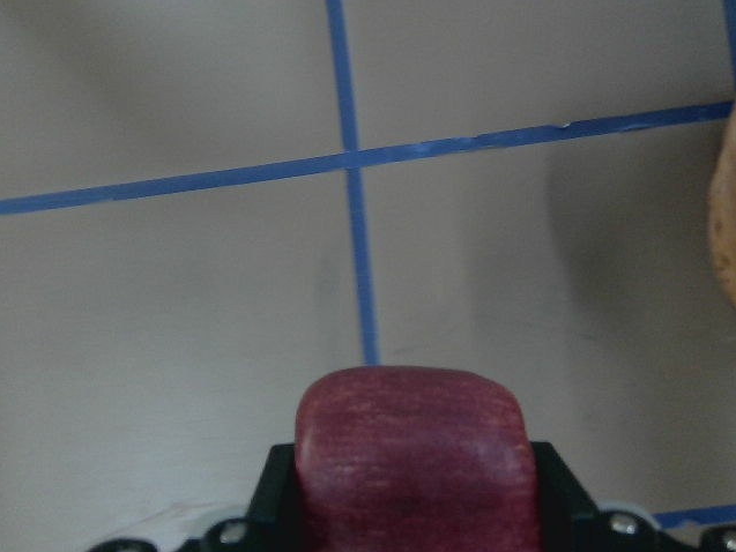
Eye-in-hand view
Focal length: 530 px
The surface at (438, 414) further away than the surface at (318, 157)? (Y/N) N
Distance, the surface at (318, 157) to the surface at (438, 414)? Answer in cm. about 22.1 cm
depth of the surface at (103, 230)
Answer in cm. about 33.1 cm
Estimate the true distance between the surface at (666, 213) and the surface at (119, 338). Answer in cm. about 33.9 cm
